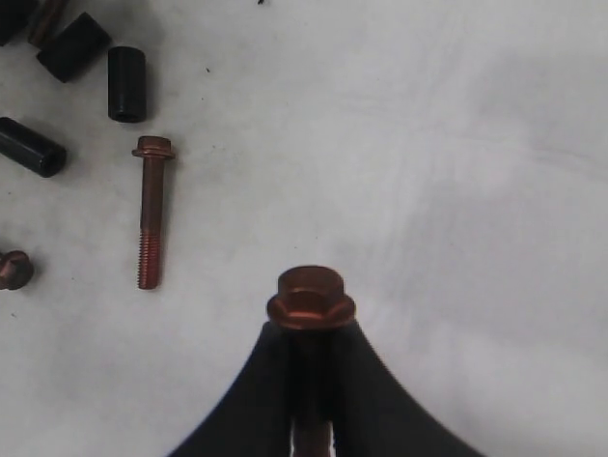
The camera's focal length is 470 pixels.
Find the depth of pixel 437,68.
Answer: About 0.238 m
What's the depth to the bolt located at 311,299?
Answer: About 0.096 m
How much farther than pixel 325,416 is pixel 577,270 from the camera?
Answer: About 0.124 m
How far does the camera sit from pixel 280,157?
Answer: About 0.240 m
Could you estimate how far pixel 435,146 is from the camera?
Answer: About 0.236 m
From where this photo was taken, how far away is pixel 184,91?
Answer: About 0.245 m
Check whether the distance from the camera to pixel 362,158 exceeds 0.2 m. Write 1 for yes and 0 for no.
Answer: 1
